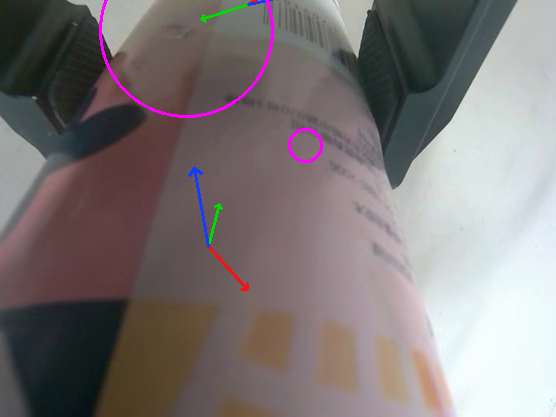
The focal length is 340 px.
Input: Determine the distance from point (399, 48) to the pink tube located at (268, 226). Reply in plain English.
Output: My estimate is 4.2 centimetres.
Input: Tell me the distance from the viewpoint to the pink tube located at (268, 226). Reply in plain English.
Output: It's 4.4 centimetres away.
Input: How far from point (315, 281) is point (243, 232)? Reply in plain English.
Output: About 1.1 centimetres, straight-line.
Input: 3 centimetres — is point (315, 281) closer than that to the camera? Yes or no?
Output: No
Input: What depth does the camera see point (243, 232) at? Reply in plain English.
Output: Roughly 4.3 centimetres.
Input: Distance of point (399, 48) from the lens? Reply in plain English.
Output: Around 6.0 centimetres.
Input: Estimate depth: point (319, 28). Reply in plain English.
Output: Maybe 6.4 centimetres.
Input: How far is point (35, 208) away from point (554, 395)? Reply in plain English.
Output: roughly 30.8 centimetres
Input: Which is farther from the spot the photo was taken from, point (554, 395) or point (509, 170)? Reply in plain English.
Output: Point (554, 395) is deeper.
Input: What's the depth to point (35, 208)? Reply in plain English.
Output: That's 5.6 centimetres.
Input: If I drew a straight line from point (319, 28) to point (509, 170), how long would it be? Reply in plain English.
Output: I'd say 15.9 centimetres.
